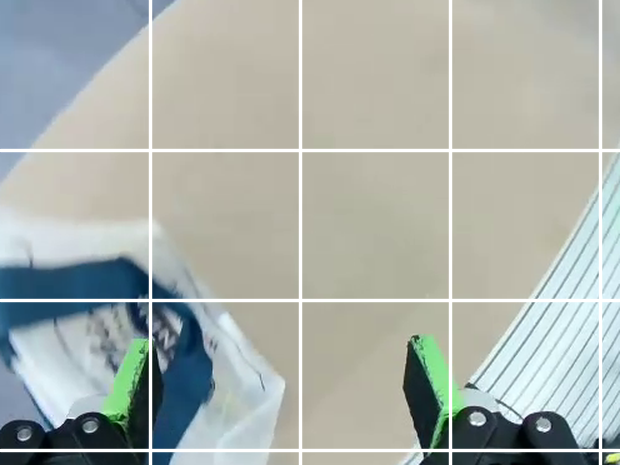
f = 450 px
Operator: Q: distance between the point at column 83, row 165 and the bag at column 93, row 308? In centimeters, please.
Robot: 26.3 cm
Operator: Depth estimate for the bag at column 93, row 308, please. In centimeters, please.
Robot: 29.5 cm
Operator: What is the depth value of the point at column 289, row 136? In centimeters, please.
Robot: 51.9 cm
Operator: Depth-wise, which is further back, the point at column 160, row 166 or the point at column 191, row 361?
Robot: The point at column 160, row 166
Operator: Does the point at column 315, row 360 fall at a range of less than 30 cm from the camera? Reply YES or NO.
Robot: NO
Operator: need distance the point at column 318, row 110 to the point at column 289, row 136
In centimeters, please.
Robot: 4.8 cm
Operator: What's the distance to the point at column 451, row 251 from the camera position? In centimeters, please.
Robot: 52.8 cm
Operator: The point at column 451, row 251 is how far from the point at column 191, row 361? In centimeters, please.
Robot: 33.4 cm
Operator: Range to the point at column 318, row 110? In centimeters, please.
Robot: 52.5 cm
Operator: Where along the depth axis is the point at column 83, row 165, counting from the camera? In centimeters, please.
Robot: 49.0 cm
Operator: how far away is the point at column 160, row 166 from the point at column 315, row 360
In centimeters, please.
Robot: 28.4 cm
